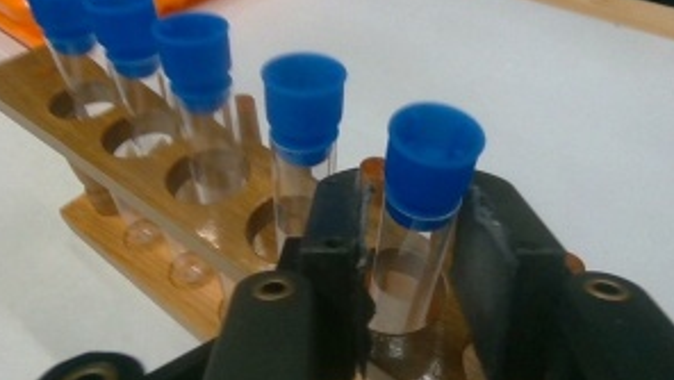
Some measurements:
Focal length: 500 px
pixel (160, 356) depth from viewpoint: 192mm
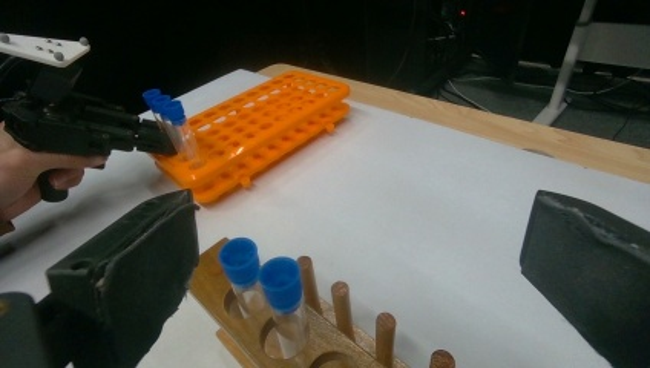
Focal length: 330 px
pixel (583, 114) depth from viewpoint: 1490mm
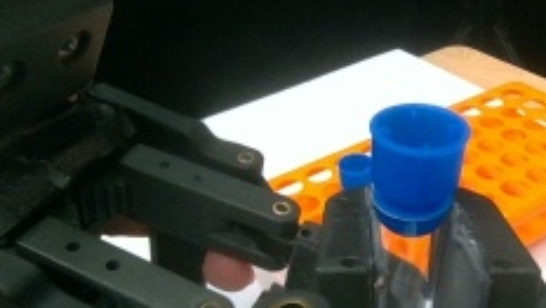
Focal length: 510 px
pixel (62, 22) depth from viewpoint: 122mm
